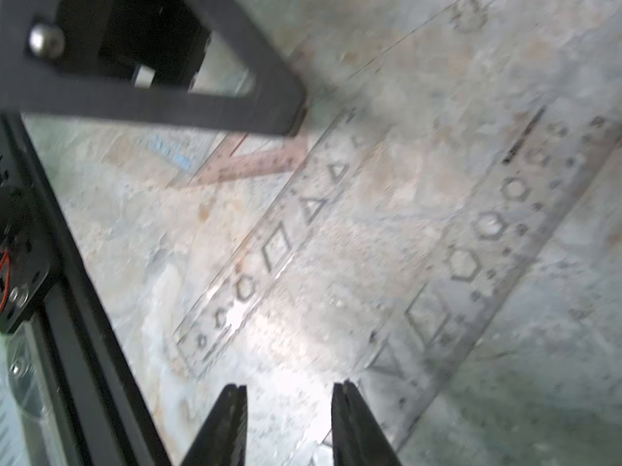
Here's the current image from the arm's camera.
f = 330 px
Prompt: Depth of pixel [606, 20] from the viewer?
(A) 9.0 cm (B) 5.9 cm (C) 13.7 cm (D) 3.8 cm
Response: C

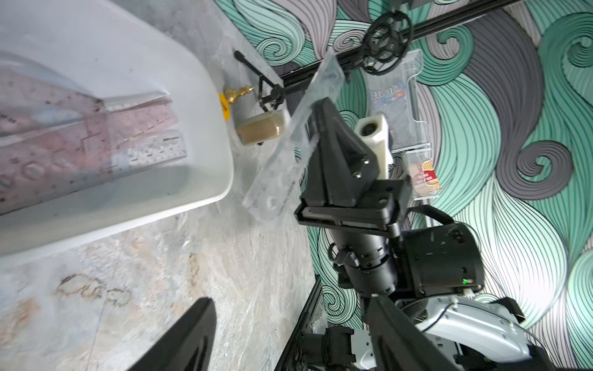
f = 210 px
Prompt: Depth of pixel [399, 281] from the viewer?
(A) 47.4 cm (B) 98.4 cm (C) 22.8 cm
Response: C

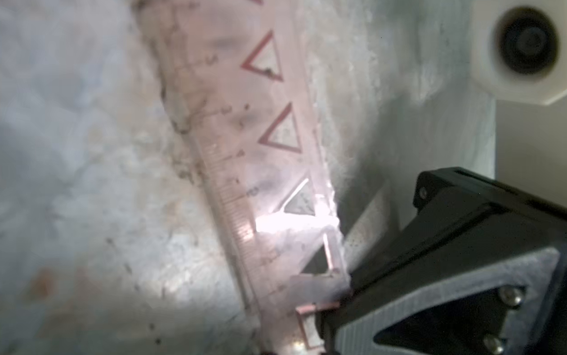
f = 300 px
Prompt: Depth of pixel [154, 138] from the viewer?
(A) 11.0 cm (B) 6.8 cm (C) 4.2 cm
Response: B

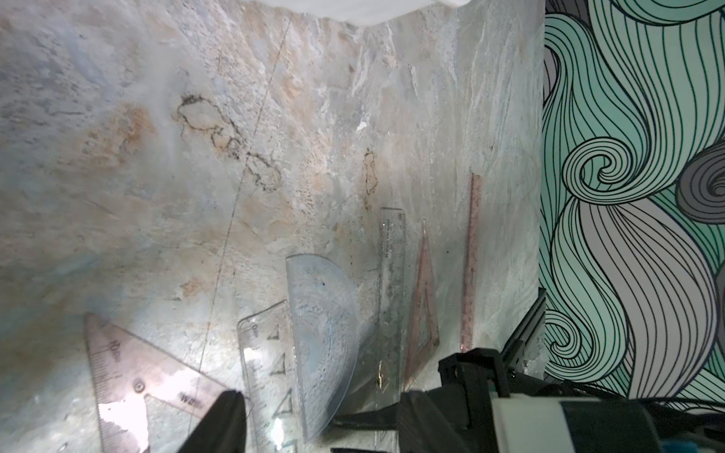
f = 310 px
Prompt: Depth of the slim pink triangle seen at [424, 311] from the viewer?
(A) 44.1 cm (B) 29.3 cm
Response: B

